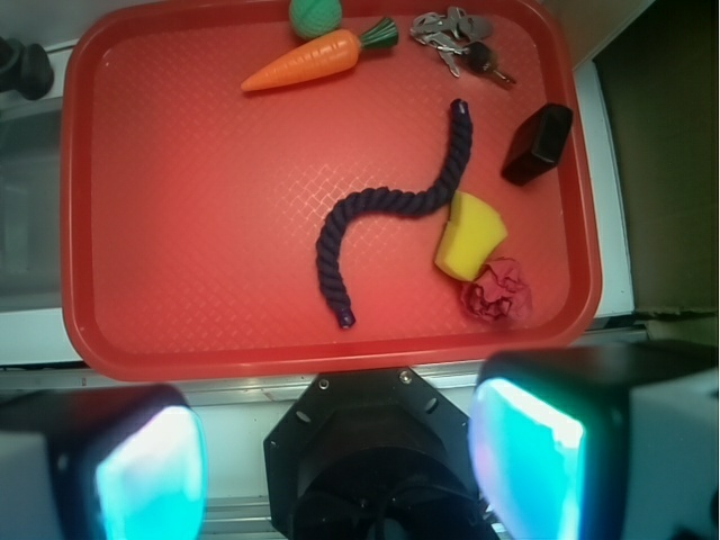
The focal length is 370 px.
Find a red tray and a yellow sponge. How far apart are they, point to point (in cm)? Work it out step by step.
Red tray: pixel (102, 204), depth ≈ 29.3 cm
Yellow sponge: pixel (468, 236), depth ≈ 27.6 cm
Gap in the image plane ≈ 29.1 cm
Depth gap = 29.3 - 27.6 = 1.7 cm
Distance = sqrt(gap in the image plane^2 + depth gap^2) = sqrt(29.1^2 + 1.7^2) = 29.1 cm
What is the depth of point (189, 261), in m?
0.292
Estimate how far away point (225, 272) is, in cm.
29.2
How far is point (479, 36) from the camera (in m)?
0.302
